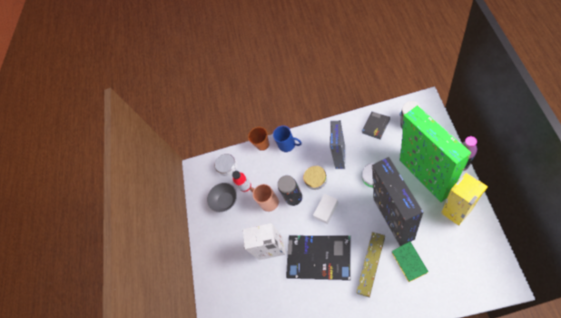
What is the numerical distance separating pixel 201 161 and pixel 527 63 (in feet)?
6.821

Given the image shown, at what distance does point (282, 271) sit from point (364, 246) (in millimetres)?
286

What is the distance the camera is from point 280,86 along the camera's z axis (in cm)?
276.6

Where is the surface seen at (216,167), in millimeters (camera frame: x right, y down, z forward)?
(-245, 33, 1543)

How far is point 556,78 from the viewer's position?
234.3cm

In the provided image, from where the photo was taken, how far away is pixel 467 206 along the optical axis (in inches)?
44.35

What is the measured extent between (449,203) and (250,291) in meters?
0.700

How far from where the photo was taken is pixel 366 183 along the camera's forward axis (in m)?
1.395

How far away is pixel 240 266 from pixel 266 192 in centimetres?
27.7

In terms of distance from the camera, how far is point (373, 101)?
255.2 centimetres

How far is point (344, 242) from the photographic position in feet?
4.374

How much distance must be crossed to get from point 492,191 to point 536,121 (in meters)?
0.473

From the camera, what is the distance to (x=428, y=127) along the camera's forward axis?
1119mm

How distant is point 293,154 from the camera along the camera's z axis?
1.534 m

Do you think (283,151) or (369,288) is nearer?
(369,288)

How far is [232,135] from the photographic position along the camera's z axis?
267.7 centimetres

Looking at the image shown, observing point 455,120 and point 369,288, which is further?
point 455,120

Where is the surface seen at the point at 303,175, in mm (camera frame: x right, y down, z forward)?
(84, 61, 1448)

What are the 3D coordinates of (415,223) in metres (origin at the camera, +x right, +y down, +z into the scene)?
(0.378, 0.182, 1.114)

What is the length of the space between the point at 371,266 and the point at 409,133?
1.417 ft
